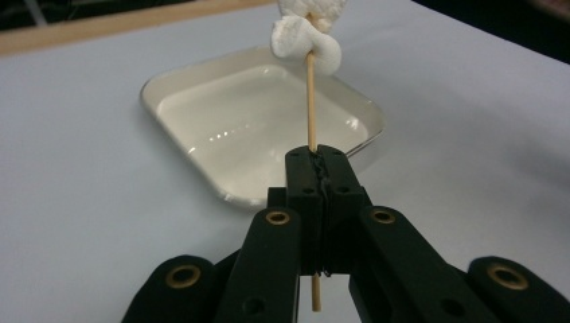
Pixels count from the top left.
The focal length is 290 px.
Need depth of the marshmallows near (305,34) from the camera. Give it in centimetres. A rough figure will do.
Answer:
15 centimetres
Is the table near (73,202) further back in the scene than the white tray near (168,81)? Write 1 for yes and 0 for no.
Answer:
0
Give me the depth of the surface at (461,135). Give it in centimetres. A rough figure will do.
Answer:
26 centimetres
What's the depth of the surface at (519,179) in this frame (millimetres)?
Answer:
227 millimetres
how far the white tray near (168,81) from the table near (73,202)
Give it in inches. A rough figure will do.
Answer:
5 inches
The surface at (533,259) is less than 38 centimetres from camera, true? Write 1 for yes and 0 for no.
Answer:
1
